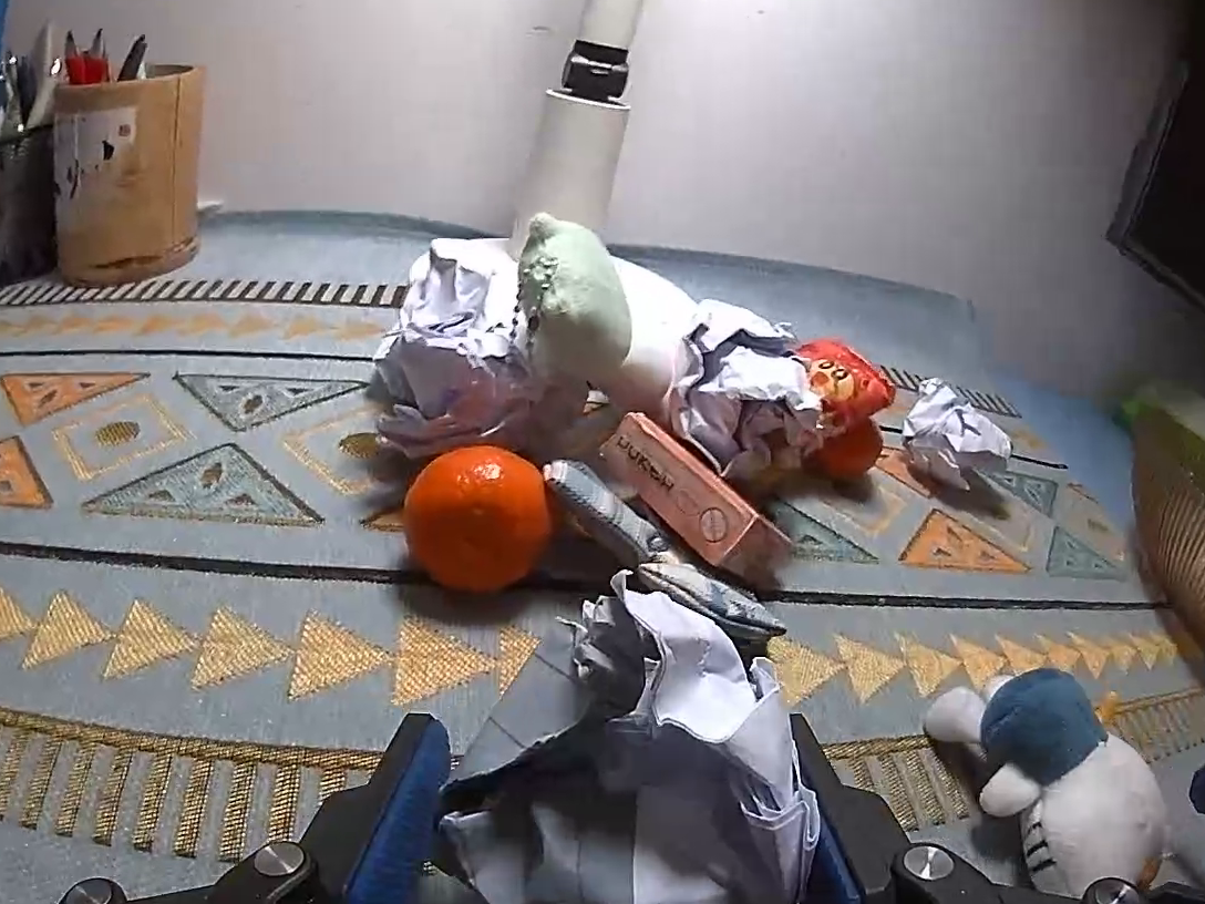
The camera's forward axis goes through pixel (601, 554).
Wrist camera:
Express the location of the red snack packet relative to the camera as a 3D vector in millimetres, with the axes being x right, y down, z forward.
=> [98, -68, 251]
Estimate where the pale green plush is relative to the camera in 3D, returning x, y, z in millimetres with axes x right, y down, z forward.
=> [-5, -70, 183]
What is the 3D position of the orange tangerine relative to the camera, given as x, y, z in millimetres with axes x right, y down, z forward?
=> [-30, -9, 171]
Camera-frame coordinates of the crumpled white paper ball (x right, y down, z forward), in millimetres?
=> [7, 30, 87]
